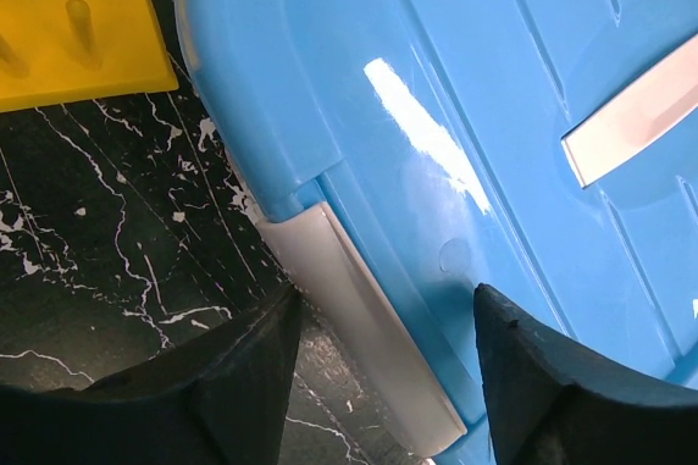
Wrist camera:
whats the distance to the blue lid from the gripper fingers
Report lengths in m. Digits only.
0.065
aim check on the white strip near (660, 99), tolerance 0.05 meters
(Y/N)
N
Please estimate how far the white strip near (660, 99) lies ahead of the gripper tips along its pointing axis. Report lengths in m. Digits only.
0.080
